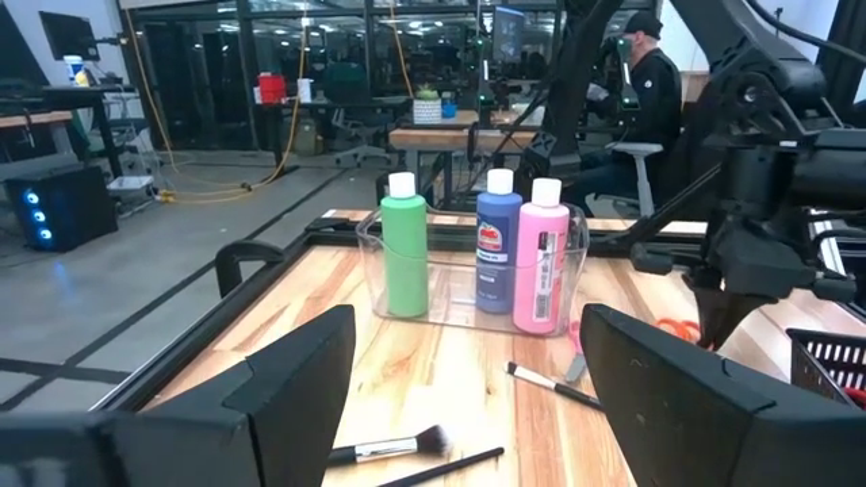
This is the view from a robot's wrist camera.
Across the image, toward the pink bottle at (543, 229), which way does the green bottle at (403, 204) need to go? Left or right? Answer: right
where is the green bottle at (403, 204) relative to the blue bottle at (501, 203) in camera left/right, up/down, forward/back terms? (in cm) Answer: left: 10.1, then down: 0.1, then forward: 0.8
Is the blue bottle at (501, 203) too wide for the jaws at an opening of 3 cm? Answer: Yes
